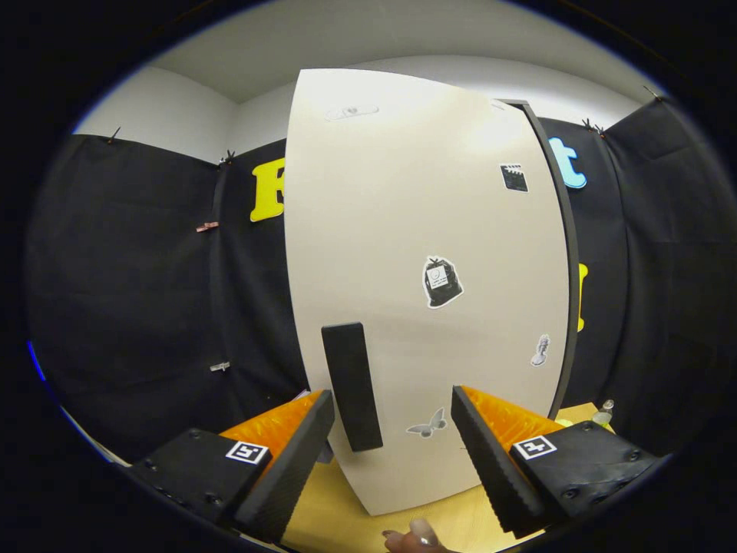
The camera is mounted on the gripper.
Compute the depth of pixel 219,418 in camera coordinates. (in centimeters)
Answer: 79.2 centimeters
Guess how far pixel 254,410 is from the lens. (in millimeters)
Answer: 941 millimeters
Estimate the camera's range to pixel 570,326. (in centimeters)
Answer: 27.4 centimeters
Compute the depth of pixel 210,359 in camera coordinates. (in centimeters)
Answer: 87.9 centimeters
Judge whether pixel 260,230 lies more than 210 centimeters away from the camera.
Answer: no
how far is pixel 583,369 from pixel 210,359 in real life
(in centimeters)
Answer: 160.6 centimeters
